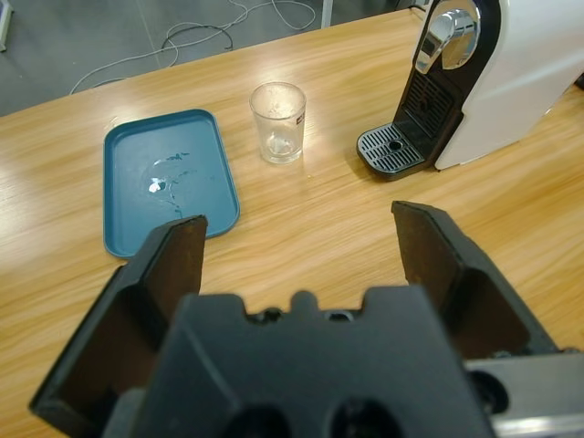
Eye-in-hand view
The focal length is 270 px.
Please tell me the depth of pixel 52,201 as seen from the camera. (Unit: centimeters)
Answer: ~37.3 cm
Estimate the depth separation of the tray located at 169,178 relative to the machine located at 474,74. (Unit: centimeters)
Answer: ~12.6 cm
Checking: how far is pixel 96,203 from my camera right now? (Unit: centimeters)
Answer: ~37.2 cm
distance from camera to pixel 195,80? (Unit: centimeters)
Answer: ~48.9 cm
